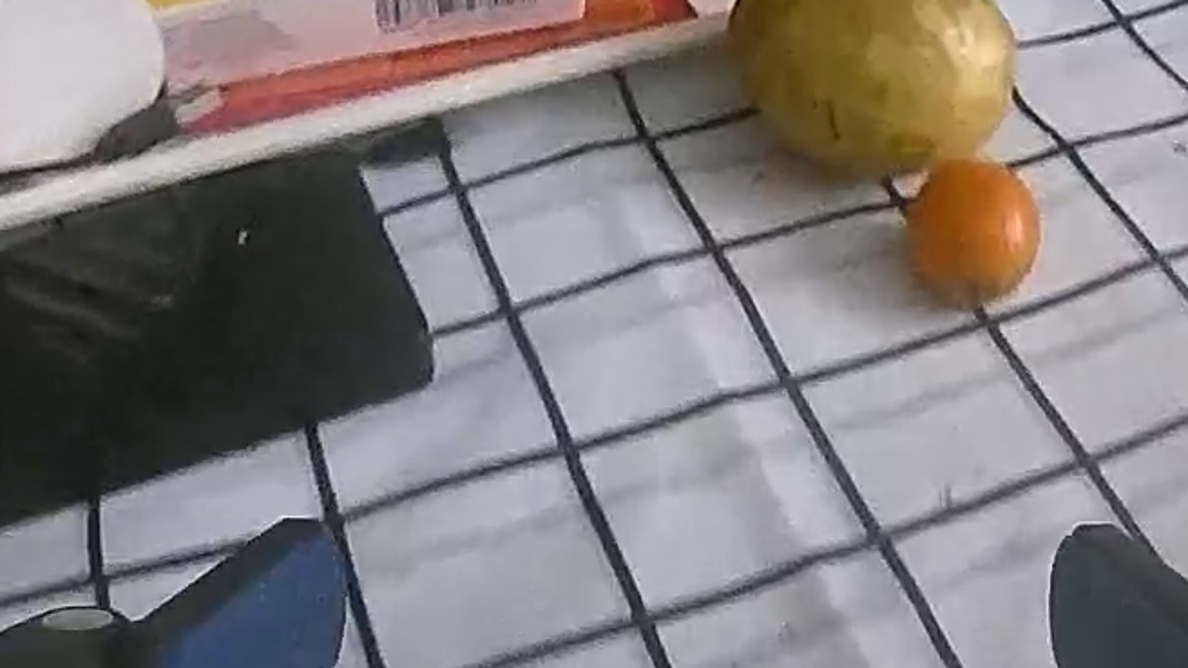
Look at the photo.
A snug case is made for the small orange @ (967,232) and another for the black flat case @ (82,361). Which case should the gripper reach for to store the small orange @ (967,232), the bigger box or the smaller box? the smaller box
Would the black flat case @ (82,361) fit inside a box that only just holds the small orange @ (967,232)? no
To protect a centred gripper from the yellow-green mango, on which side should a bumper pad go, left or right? right
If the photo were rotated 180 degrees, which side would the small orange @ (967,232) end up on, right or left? left
